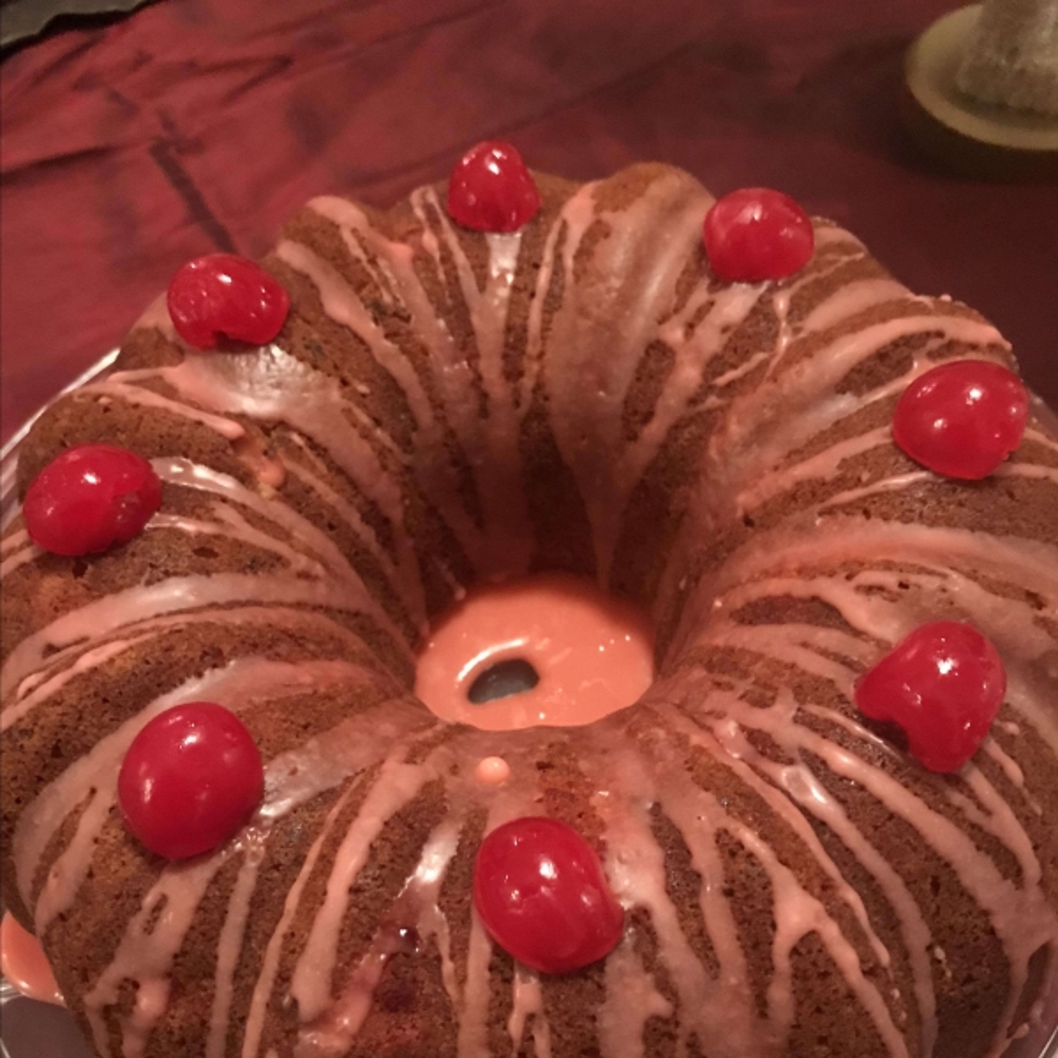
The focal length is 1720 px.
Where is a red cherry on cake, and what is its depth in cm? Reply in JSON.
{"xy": [191, 780], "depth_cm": 24.8}
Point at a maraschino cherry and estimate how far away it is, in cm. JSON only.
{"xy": [937, 692], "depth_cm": 24.8}
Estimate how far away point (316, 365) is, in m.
0.300
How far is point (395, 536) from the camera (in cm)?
31.6
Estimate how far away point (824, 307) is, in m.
0.293
